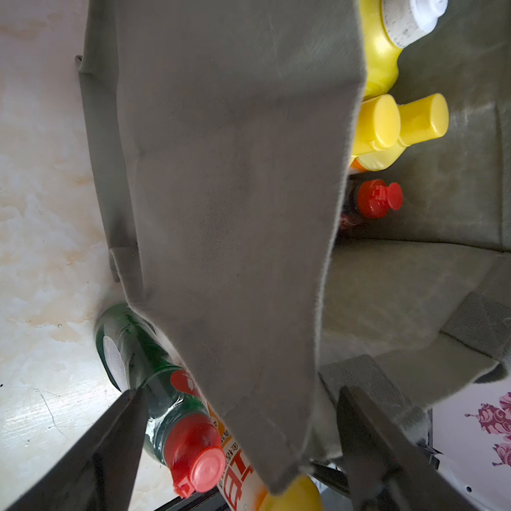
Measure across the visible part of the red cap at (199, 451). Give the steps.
True size ≈ 3.0 cm
Endpoints: (166, 463), (220, 445)
Size in the image = √((220 - 166)² + (463 - 445)²) = 57 px
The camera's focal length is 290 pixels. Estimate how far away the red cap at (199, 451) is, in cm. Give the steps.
Depth = focal length · true size / size in the image = 290 · 3.0 / 57 = 15.3 cm
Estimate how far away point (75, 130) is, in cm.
28.0
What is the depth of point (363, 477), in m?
0.08
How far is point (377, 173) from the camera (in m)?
0.26
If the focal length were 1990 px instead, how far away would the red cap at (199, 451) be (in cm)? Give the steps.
Depth = focal length · true size / size in the image = 1990 · 3.0 / 57 = 104.7 cm
